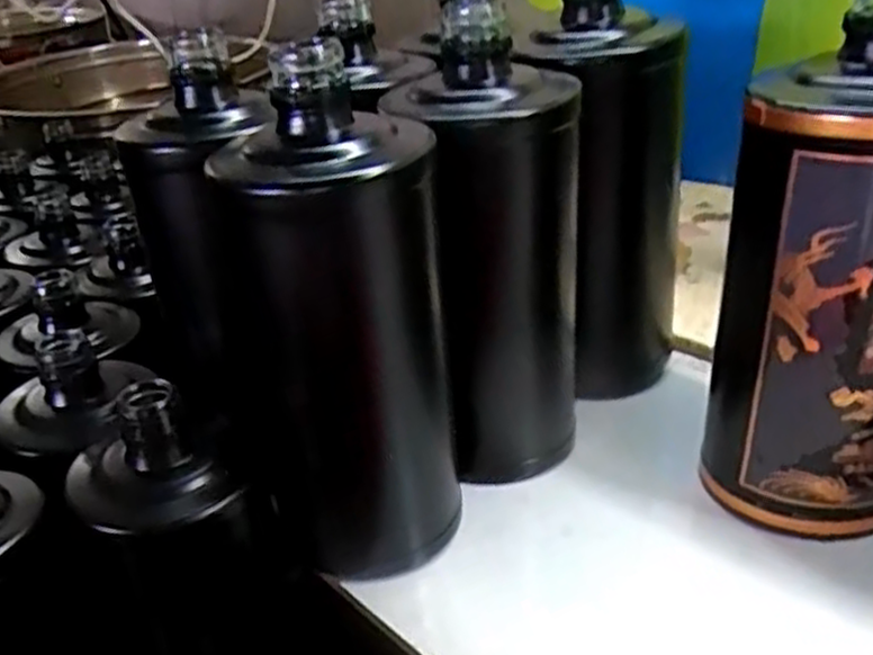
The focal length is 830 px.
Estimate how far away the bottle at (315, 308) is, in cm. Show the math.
Opposite edges: (311, 37), (349, 579)
True size: about 20.8 cm
Apparent size = sqrt((349 - 311)^2 + (579 - 37)^2) = 543 px
Depth = focal length * true size / apparent size = 830 * 20.8 / 543 = 31.8 cm
